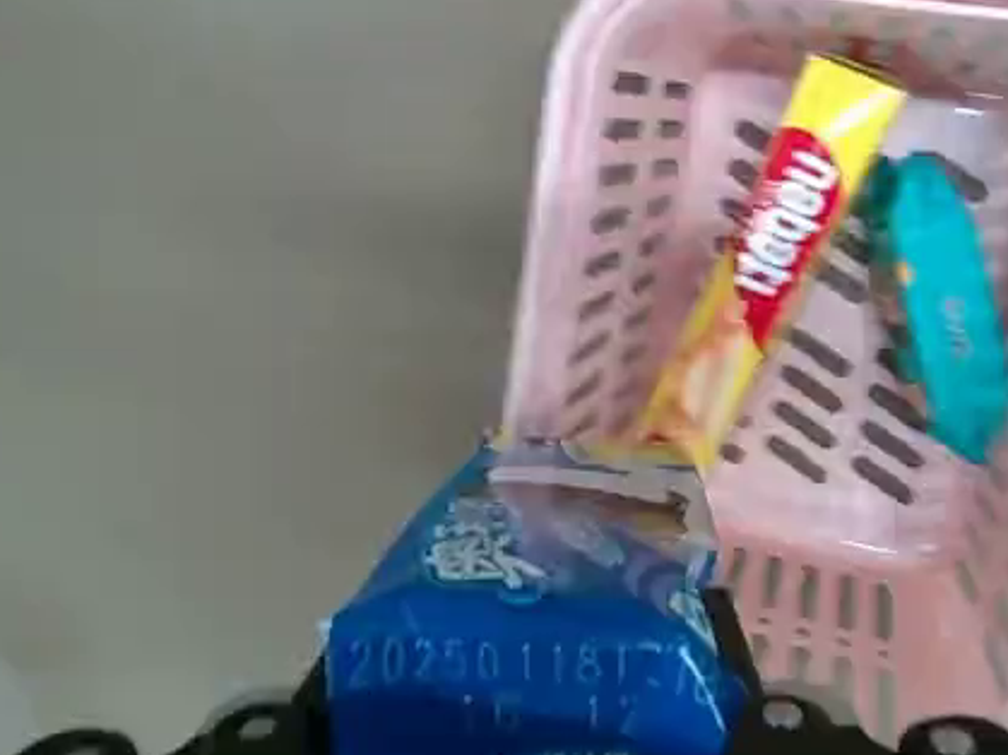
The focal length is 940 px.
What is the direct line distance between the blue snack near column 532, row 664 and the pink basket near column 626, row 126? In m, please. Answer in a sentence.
As the crow flies, the blue snack near column 532, row 664 to the pink basket near column 626, row 126 is 0.242m.
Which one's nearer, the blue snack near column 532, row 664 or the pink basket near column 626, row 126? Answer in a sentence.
From the camera's viewpoint, the closer of the blue snack near column 532, row 664 and the pink basket near column 626, row 126 is the blue snack.
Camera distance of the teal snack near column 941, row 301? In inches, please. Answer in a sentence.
Measured from the camera, the teal snack near column 941, row 301 is 15.0in away.
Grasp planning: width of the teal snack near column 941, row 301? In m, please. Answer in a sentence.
The span of the teal snack near column 941, row 301 from edge to edge is 0.037m.
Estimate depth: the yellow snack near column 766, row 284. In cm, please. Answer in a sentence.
The range from the camera to the yellow snack near column 766, row 284 is 34.7cm.
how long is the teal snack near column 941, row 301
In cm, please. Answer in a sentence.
The estimated length of the teal snack near column 941, row 301 is 13.2cm.
